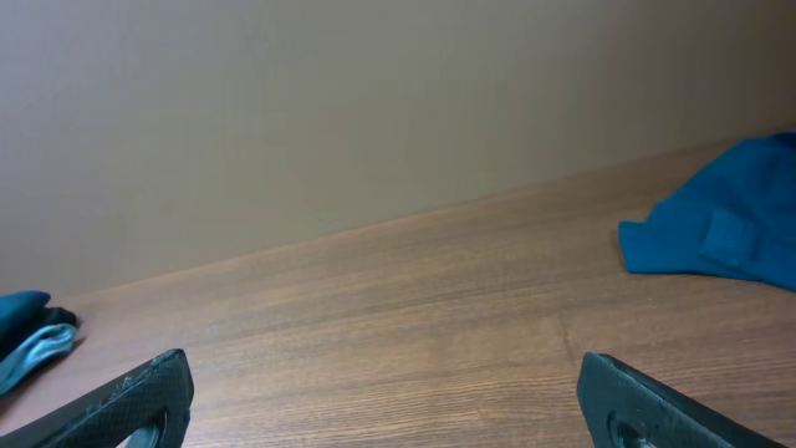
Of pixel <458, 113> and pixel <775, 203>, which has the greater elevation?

pixel <458, 113>

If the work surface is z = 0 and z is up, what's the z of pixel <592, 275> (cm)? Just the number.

0.0

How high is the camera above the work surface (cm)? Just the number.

25.8

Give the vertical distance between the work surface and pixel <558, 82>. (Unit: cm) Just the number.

14.2

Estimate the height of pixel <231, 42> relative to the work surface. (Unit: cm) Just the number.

30.6

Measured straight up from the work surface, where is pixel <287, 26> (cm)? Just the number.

30.1

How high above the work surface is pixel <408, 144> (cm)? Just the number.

11.2

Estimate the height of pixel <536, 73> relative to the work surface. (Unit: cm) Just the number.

16.1

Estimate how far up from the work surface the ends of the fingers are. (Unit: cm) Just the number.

18.9

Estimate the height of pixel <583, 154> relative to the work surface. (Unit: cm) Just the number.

3.6

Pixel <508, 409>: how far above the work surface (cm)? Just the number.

0.0

